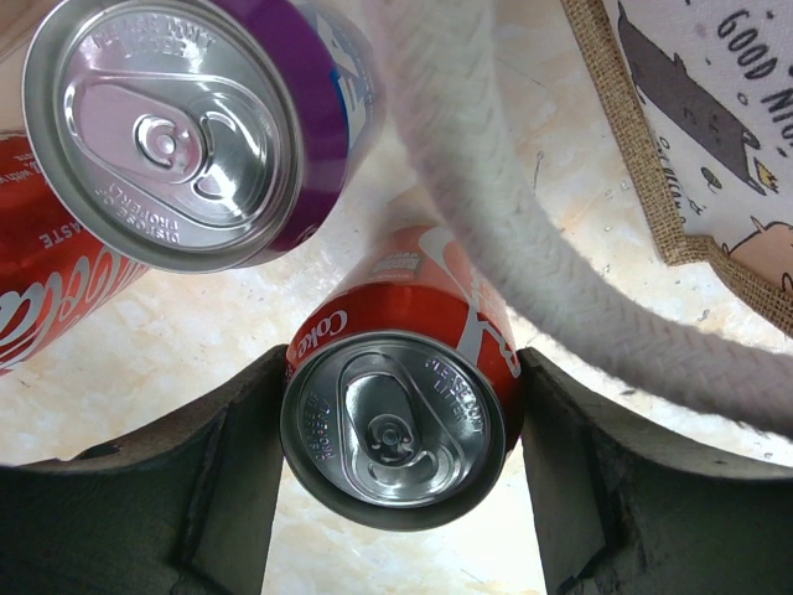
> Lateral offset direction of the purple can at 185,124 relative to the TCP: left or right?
left
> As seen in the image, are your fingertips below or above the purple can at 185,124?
below
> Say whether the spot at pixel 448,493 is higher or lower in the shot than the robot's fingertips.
lower
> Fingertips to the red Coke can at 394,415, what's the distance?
~0.036 m
